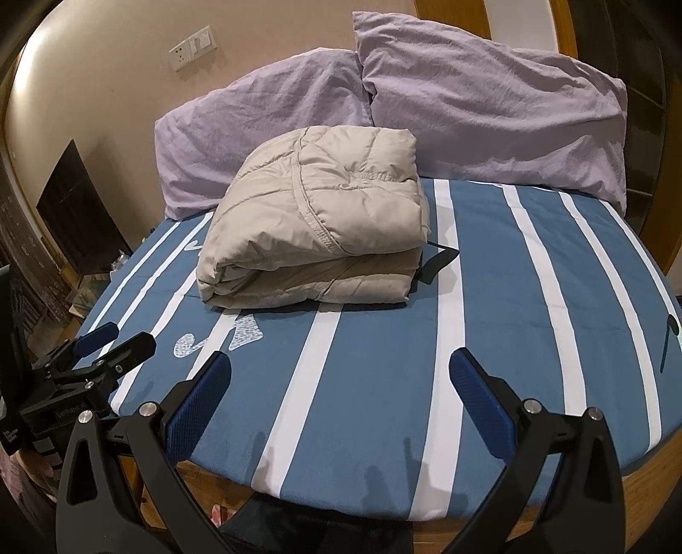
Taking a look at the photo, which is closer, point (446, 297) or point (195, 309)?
point (446, 297)

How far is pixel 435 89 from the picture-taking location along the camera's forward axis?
1.154 ft

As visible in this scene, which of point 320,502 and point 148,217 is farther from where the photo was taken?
point 148,217

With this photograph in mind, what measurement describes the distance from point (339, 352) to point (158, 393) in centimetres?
23.3

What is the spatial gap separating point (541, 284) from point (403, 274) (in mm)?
173

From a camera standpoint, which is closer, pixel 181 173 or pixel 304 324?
pixel 304 324

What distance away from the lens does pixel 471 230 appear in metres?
0.333

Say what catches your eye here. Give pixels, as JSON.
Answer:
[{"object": "dark cabinet", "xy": [81, 213]}]

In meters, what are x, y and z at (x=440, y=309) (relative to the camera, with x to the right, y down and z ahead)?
(0.104, 0.033, 0.257)

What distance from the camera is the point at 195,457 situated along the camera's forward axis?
0.182m

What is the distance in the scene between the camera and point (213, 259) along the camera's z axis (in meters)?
0.278

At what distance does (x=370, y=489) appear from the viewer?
15.0 centimetres

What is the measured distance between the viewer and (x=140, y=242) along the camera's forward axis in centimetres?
106.9

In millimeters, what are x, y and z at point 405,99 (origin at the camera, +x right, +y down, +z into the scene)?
(114, -314, 376)

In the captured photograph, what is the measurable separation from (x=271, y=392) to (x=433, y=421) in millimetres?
149

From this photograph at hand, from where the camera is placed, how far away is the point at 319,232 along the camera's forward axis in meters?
0.243

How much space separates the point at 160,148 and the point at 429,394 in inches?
33.92

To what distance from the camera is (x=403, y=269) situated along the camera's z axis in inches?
10.37
